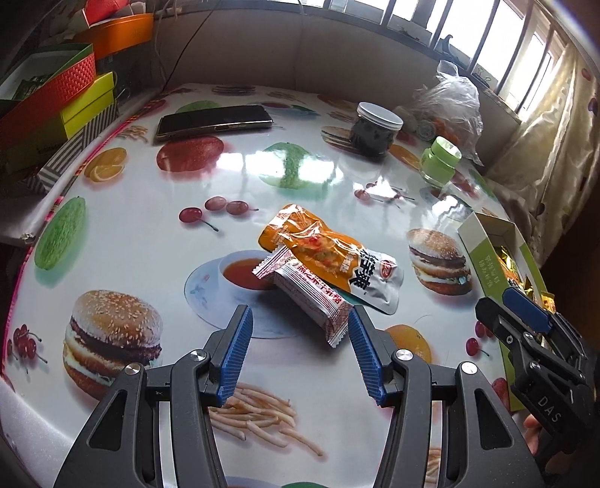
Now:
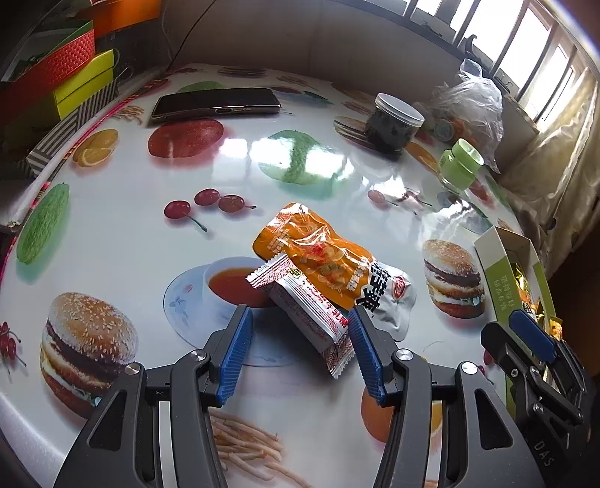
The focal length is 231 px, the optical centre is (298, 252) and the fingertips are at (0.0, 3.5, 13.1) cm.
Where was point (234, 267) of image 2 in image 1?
[244, 258]
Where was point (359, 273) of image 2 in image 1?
[350, 257]
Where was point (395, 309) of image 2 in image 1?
[385, 286]
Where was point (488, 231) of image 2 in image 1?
[469, 217]
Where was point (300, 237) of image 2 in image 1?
[298, 231]
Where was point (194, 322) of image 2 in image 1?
[213, 305]
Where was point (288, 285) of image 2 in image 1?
[286, 273]
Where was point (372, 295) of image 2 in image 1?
[363, 275]
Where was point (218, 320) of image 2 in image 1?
[233, 302]
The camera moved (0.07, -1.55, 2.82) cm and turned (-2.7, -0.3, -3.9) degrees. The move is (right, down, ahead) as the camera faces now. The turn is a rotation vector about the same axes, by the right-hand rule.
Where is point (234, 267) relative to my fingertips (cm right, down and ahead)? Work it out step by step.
In image 1: (244, 258)
Lens distortion: small
Corrected for the turn = (244, 258) rotated by (2.7, 0.3, 3.9) degrees = (245, 243)
Shift in y = 243 - 267 = -24 px
Pixels from centre = 243 - 252 = -9 px
Depth = (focal length * move down - pixels from centre * move ahead) / shift = (231 * (-1.55) - (-9) * 2.82) / (-24) = (-358.05 - (-25.38)) / (-24) = -332.67 / (-24) = 13.9 cm
Right of the camera = (x - centre x) * depth / focal length = (234 - 298) * 13.9 / 231 = -3.9 cm
Down from the camera = (y - centre y) * depth / focal length = (267 - 252) * 13.9 / 231 = 0.9 cm
Offset = (right, down, depth) - fingertips = (-3.9, 0.9, 13.9) - (0.0, 3.5, 13.1) = (-3.9, -2.6, 0.8) cm
Between the fingers? no
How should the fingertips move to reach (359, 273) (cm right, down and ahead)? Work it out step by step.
In image 1: (350, 257)
Lens distortion: small
Corrected for the turn = (350, 257) rotated by (2.7, 0.3, 3.9) degrees = (351, 250)
Shift in y = 250 - 273 = -23 px
Pixels from centre = 250 - 252 = -2 px
Depth = (focal length * move down - pixels from centre * move ahead) / shift = (231 * (-1.55) - (-2) * 2.82) / (-23) = (-358.05 - (-5.64)) / (-23) = -352.41 / (-23) = 15.3 cm
Right of the camera ~ 4.2 cm
Down from the camera ~ 1.4 cm
Offset = (right, down, depth) - fingertips = (4.2, 1.4, 15.3) - (0.0, 3.5, 13.1) = (4.2, -2.1, 2.2) cm
Between the fingers? no
